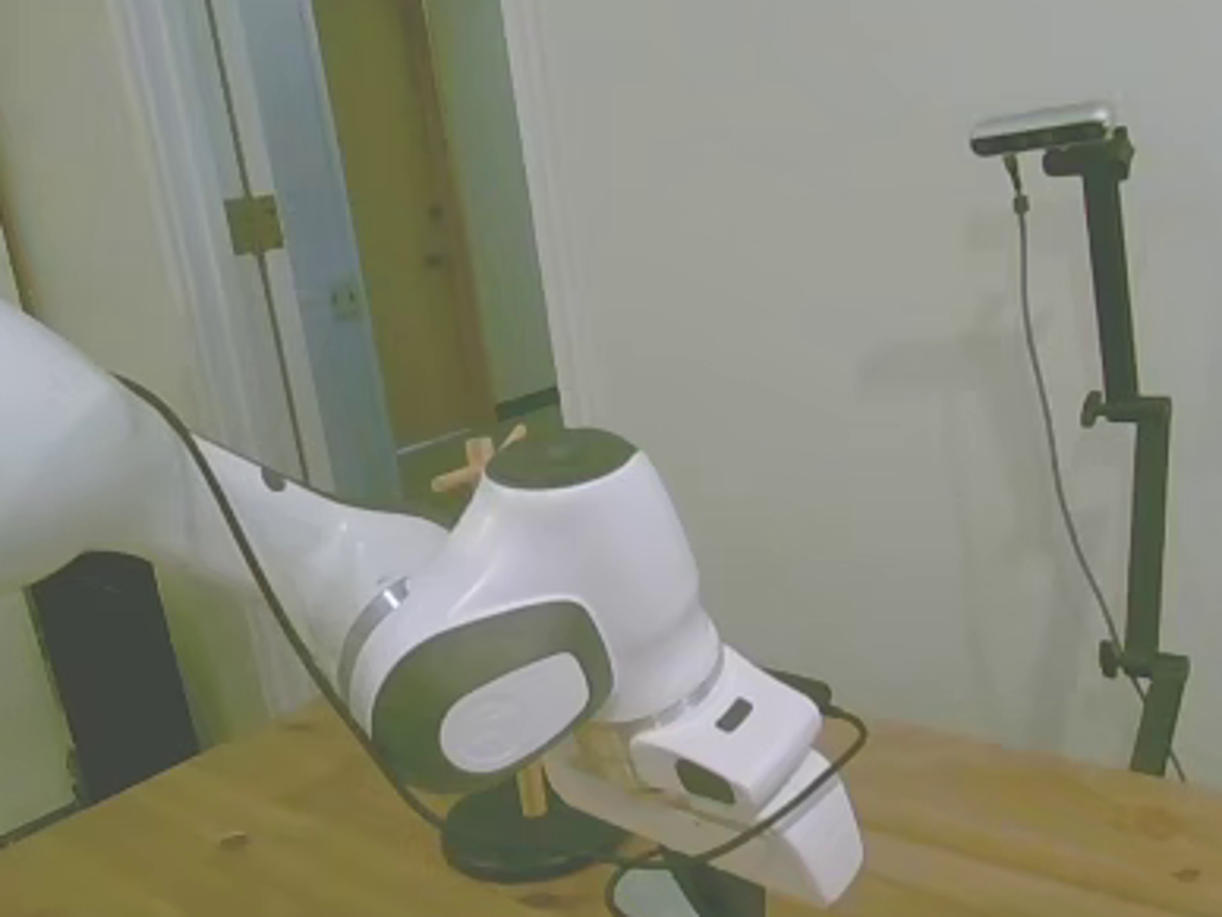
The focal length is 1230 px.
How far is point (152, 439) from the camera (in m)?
0.51
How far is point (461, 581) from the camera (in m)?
0.54
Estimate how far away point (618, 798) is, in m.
0.69
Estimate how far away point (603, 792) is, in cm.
69.6
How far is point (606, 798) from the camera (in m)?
0.70
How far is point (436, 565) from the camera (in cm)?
55.3
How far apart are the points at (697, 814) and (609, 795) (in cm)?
7.0
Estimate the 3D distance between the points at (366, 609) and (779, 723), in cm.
20.3
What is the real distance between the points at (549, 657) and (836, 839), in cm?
18.0
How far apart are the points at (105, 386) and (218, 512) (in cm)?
12.3
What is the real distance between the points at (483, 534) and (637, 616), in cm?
8.0
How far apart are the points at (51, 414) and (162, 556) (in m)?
0.15
